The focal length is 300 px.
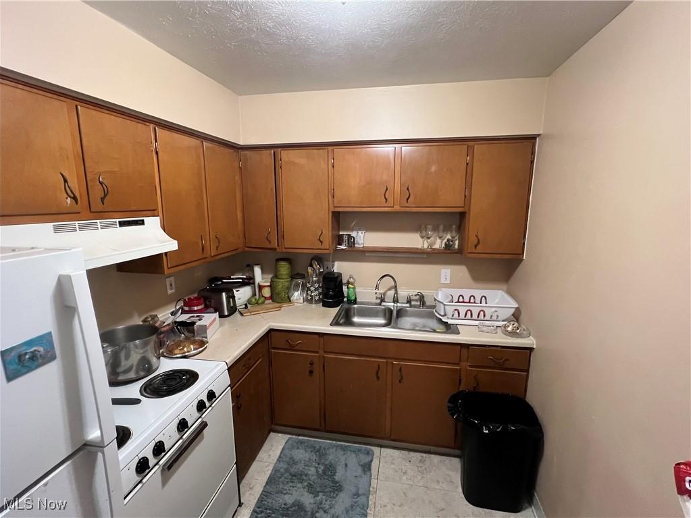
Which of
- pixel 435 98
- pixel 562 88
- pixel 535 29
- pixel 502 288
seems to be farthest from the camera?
pixel 502 288

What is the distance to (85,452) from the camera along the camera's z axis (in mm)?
799

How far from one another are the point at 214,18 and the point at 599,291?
2.01 meters

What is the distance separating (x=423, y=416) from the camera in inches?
81.1

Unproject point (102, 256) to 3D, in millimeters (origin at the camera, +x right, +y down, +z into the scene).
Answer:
(-881, -7, 1084)

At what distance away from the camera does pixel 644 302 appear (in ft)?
3.35

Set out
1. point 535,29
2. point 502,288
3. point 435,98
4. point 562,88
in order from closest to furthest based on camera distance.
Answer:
point 535,29 < point 562,88 < point 435,98 < point 502,288

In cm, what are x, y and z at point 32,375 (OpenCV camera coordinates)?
(-68, 25, 65)

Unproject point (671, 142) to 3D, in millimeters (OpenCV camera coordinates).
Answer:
(1026, -368, 948)

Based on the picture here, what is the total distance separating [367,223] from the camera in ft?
8.31

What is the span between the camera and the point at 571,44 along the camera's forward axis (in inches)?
57.7

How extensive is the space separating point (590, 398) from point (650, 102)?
1167mm

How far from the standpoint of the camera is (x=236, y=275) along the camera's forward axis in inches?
108

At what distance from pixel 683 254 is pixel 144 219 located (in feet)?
6.72

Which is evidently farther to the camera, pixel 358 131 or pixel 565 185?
pixel 358 131

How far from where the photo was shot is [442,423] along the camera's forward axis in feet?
6.69

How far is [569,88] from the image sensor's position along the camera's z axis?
1580 mm

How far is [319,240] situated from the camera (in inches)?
90.6

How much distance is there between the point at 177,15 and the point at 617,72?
1.83m

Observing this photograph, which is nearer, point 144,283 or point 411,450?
point 144,283

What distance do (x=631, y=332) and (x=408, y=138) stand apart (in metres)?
1.58

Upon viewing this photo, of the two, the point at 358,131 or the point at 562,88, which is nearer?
the point at 562,88

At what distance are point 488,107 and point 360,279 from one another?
5.12ft
